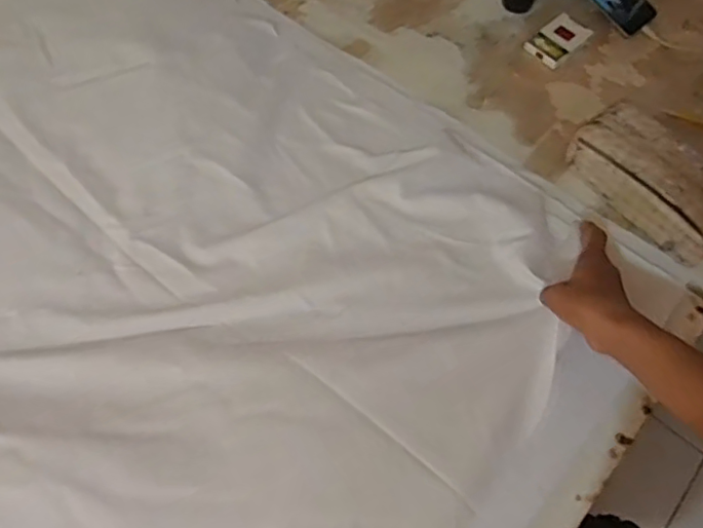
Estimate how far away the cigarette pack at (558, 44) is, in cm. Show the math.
Edge pixels: (536, 58), (579, 23)
True size ≈ 8.3 cm
Size in the image = √((579 - 536)² + (58 - 23)²) = 55 px
Focal length ≈ 600 px
Distance = focal length × true size / size in the image = 600 × 8.3 / 55 = 90.5 cm
